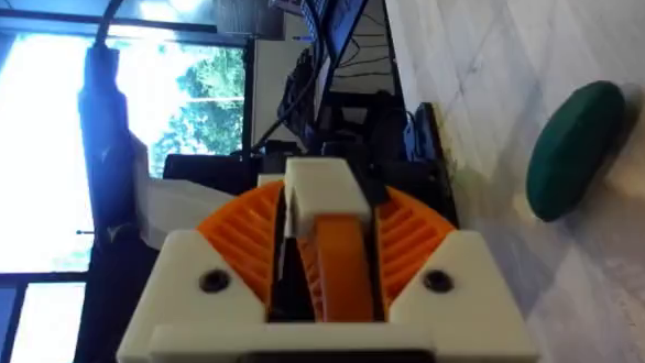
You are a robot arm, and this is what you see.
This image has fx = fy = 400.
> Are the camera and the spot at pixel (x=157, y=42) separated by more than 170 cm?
Yes
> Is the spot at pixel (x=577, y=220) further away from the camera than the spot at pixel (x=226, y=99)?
No
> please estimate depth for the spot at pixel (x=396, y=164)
43 cm
